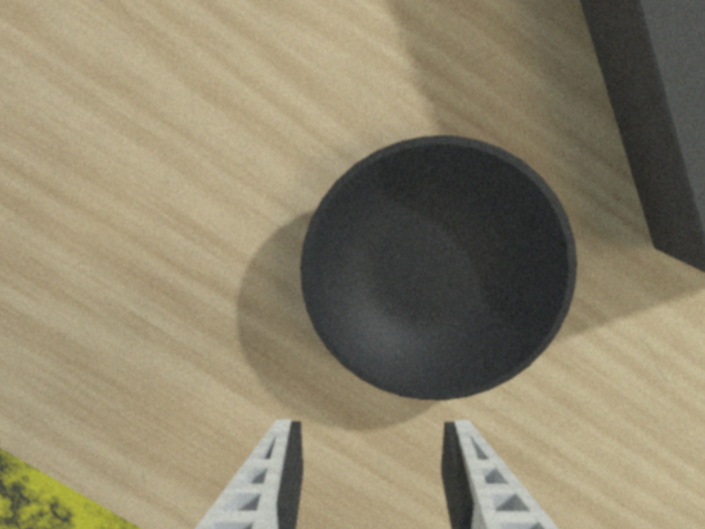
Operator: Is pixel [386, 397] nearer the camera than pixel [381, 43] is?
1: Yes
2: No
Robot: 2: No
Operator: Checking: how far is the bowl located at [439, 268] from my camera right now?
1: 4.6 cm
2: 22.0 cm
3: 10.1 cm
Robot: 2: 22.0 cm
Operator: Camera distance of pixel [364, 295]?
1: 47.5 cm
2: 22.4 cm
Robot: 2: 22.4 cm
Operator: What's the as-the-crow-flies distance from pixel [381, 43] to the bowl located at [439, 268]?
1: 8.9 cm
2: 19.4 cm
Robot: 1: 8.9 cm
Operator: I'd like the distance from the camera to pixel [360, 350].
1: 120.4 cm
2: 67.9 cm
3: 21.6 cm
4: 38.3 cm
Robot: 3: 21.6 cm
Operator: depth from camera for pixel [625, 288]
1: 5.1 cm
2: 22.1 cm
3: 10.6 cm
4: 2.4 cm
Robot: 2: 22.1 cm
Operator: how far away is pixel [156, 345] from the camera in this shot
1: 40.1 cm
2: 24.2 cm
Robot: 2: 24.2 cm
